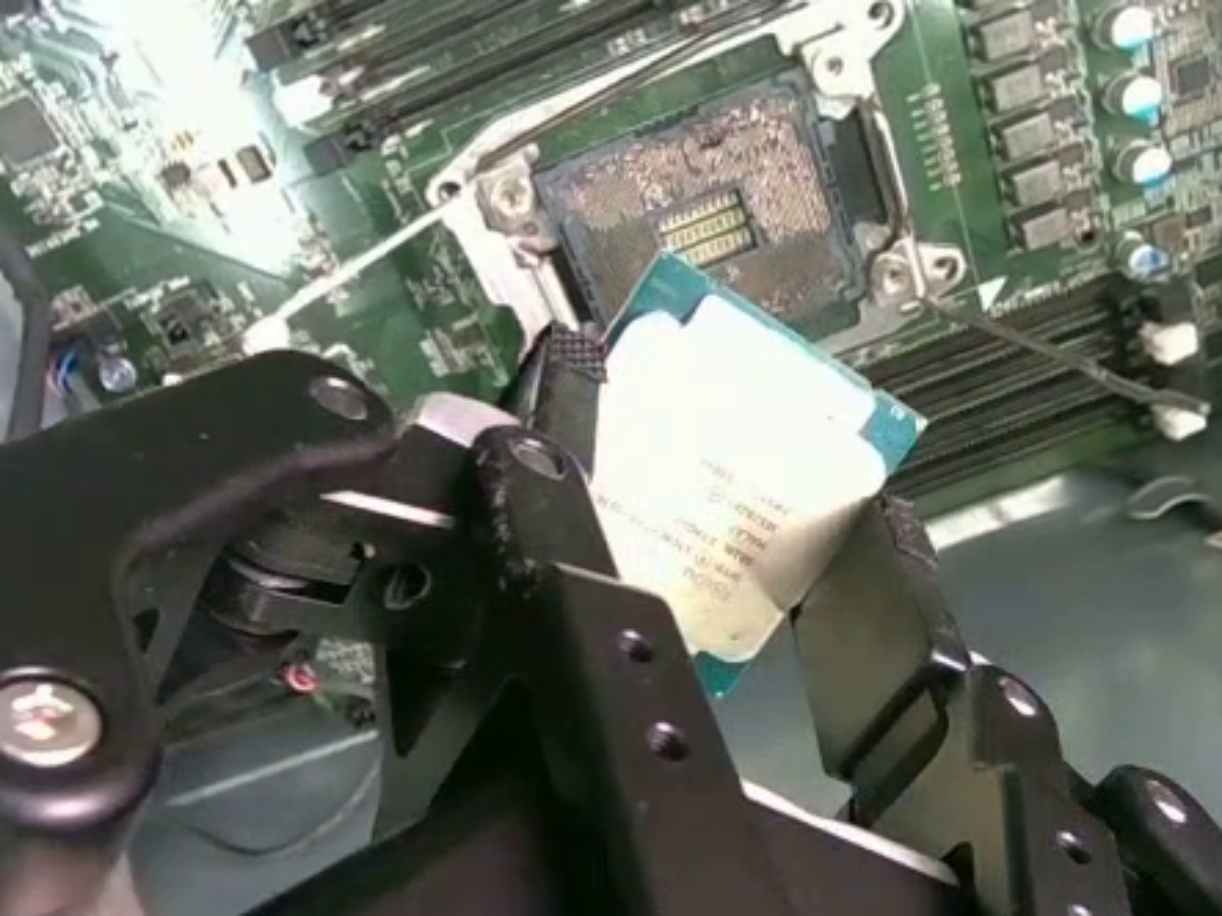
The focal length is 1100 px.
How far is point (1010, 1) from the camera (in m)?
0.22
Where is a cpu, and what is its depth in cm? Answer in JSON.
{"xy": [724, 470], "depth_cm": 15.3}
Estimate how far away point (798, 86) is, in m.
0.22
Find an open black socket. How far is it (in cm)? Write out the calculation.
Location: (704, 222)
Edges: (575, 279), (882, 179)
Apparent size = sqrt((882 - 575)^2 + (279 - 179)^2) = 323 px
Actual size ≈ 6.9 cm
Depth = focal length * actual size / apparent size = 1100 * 6.9 / 323 = 23.5 cm
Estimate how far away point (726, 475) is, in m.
0.15
